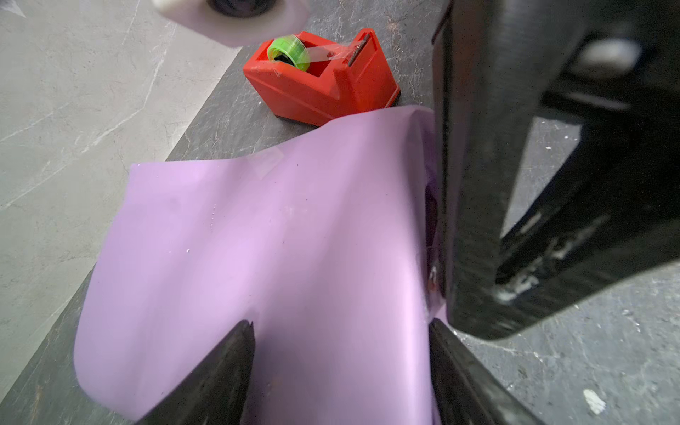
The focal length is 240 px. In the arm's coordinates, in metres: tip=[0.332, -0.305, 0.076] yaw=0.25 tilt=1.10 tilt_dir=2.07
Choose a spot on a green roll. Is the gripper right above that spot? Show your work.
Green roll: at (287, 46)
Where the gripper would land: (337, 339)
Offset right in the image ≈ -0.043 m
Offset up in the image ≈ 0.225 m
Image right, in the arm's axes = (cos(yaw), sin(yaw)) = (cos(0.25), sin(0.25)) = (0.969, 0.247)
Image up, in the arm's axes = (-sin(yaw), cos(yaw)) = (-0.247, 0.969)
Move = offset right × image right + offset up × image up = -0.043 × (0.969, 0.247) + 0.225 × (-0.247, 0.969) = (-0.097, 0.207) m
New position = tip + move = (0.332, -0.305) + (-0.097, 0.207) = (0.235, -0.098) m
Distance to move = √((-0.097)² + 0.207²) = 0.229 m
Lined up (within 0.02 m)? 0.229 ≥ 0.02, so no
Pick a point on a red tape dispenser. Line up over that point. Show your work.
Red tape dispenser: at (317, 80)
Where the gripper would land: (337, 339)
Offset right in the image ≈ -0.021 m
Offset up in the image ≈ 0.191 m
Image right, in the arm's axes = (cos(yaw), sin(yaw)) = (cos(0.25), sin(0.25)) = (0.969, 0.247)
Image up, in the arm's axes = (-sin(yaw), cos(yaw)) = (-0.247, 0.969)
Move = offset right × image right + offset up × image up = -0.021 × (0.969, 0.247) + 0.191 × (-0.247, 0.969) = (-0.068, 0.180) m
New position = tip + move = (0.332, -0.305) + (-0.068, 0.180) = (0.264, -0.125) m
Distance to move = √((-0.068)² + 0.180²) = 0.192 m
Lined up to begin with (within 0.02 m)? 0.192 ≥ 0.02, so no
